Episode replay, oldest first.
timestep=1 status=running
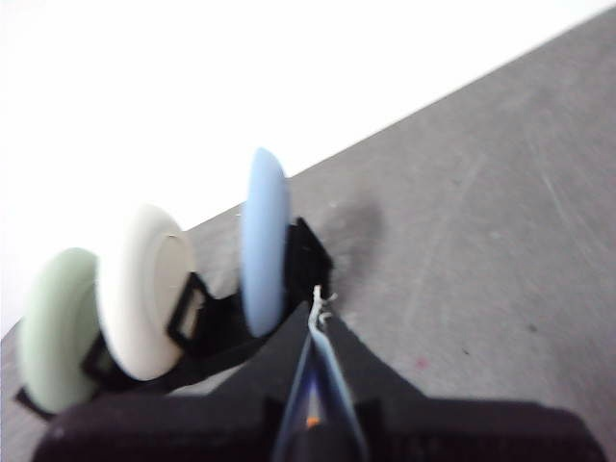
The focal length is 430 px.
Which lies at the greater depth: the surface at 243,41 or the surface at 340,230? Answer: The surface at 243,41.
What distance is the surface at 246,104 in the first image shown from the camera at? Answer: About 30.1 inches.
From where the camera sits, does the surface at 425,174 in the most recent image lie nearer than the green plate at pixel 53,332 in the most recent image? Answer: Nope.
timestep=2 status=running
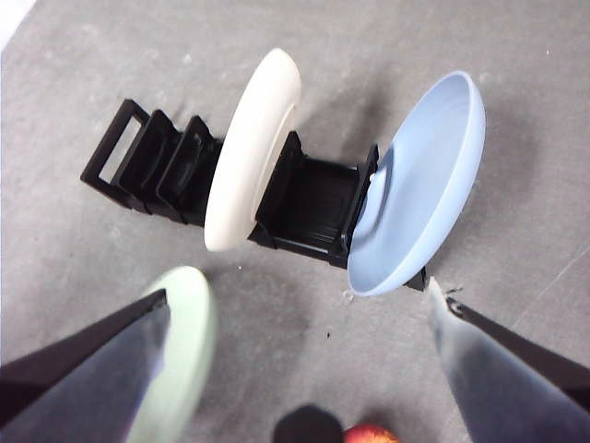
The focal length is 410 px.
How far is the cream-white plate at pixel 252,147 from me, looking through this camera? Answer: About 12.3 inches.
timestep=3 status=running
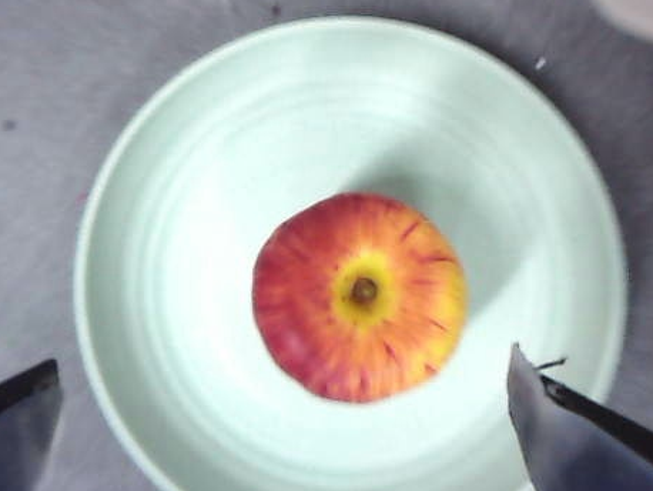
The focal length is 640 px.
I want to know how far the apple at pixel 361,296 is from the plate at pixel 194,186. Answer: About 3.8 inches.
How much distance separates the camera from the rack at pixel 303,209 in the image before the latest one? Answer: About 18.5 inches.
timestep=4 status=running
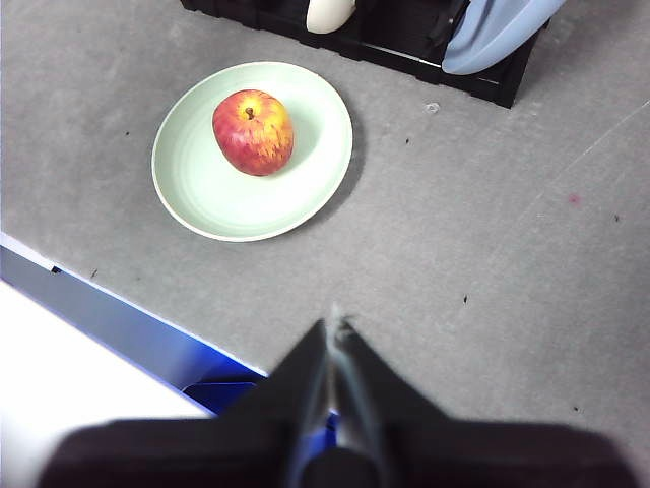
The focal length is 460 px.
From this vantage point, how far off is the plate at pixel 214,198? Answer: About 17.8 inches.
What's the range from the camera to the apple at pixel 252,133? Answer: About 15.6 inches.
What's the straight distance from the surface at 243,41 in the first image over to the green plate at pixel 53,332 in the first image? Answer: About 20.0 inches.
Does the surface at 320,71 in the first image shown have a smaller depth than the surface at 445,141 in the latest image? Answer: Nope.
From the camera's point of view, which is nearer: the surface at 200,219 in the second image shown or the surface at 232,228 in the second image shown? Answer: The surface at 232,228 in the second image shown.
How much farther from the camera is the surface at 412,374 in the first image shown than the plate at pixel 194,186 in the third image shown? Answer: 4.0 inches.
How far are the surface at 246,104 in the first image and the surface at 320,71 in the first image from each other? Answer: About 5.6 inches.
